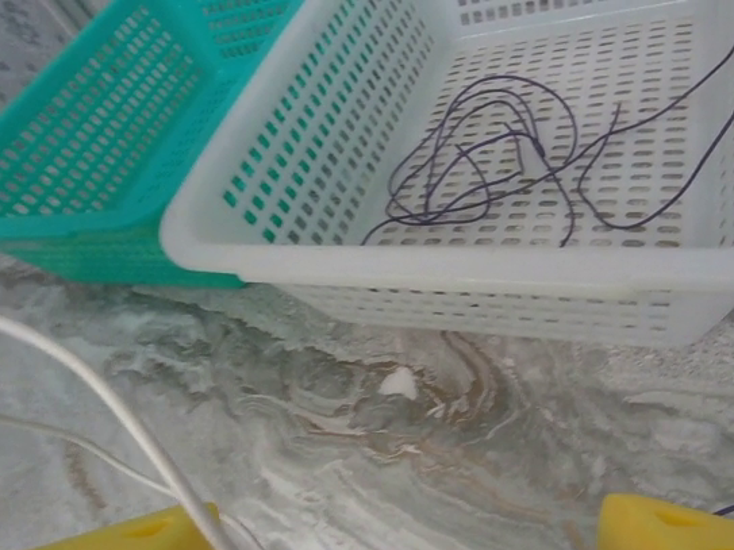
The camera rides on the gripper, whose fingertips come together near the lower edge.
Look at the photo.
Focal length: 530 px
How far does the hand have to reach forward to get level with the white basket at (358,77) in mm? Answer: 314 millimetres
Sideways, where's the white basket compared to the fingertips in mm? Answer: 30 millimetres left
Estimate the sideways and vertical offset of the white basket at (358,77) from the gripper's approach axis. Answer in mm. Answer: 30 millimetres left; 72 millimetres up
